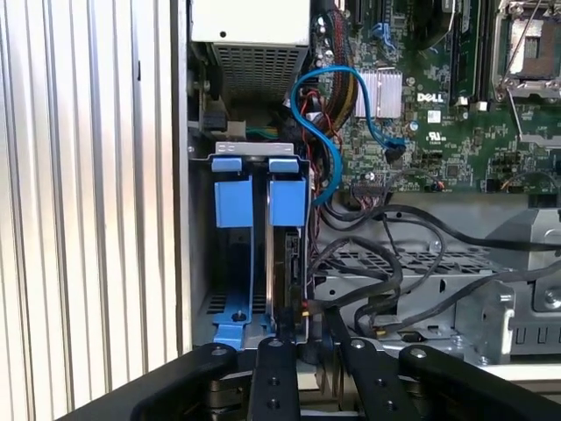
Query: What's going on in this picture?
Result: A black gripper reaches into a desktop computer whose insides are exposed, with a circuit board, cables and drive brackets in view, next to a ridged pale surface.
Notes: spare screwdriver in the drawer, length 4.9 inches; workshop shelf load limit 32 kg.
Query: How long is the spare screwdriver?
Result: 4.9 inches
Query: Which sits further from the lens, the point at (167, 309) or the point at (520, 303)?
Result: The point at (167, 309).
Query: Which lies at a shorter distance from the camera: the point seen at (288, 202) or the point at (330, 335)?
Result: The point at (330, 335).
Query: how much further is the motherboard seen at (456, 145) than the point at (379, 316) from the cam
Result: Roughly 7.4 cm.
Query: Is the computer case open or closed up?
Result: The computer case is open.
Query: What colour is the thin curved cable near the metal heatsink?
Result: It is blue.
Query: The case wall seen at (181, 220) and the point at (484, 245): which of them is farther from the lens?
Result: The point at (484, 245).
